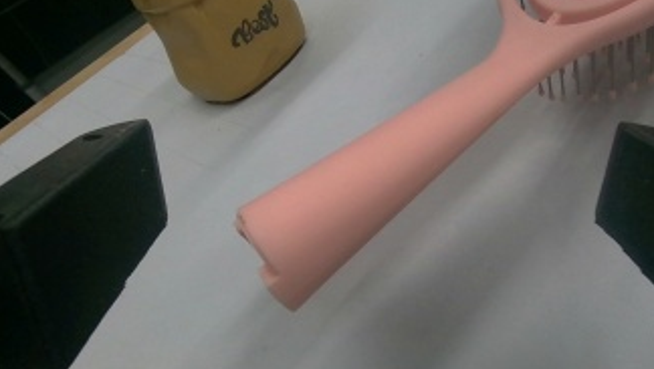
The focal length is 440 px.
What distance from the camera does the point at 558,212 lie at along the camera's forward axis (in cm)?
13.6

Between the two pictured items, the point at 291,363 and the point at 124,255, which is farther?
the point at 291,363

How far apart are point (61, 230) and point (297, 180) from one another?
5.4 cm

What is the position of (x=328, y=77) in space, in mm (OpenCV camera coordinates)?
(1, -59, 239)

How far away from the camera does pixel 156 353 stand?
163 mm

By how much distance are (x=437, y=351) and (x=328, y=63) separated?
17.4 cm

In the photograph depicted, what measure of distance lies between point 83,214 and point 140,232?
0.015m

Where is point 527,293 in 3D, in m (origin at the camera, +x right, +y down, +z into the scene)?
(0.058, 0.032, 0.124)

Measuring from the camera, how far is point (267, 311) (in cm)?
15.6

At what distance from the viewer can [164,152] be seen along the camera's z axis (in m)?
0.253

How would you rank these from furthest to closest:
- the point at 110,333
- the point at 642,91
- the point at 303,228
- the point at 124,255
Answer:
the point at 110,333 > the point at 642,91 > the point at 303,228 > the point at 124,255

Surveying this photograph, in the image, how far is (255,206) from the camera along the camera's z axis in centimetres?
10.6

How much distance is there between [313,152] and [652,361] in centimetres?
14.4

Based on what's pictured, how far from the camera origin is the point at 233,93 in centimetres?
25.2

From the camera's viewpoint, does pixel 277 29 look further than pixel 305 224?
Yes

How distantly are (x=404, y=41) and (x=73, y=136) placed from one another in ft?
0.775

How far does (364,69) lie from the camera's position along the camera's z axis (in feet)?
0.759

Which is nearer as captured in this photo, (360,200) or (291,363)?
(360,200)

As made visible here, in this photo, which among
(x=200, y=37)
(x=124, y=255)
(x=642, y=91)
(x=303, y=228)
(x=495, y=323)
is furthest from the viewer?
(x=200, y=37)

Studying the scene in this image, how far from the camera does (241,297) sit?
0.164 meters

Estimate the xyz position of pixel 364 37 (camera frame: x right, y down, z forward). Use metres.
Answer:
(0.022, -0.087, 0.253)

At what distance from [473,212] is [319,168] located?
6.7 cm

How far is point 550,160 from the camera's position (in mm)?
150
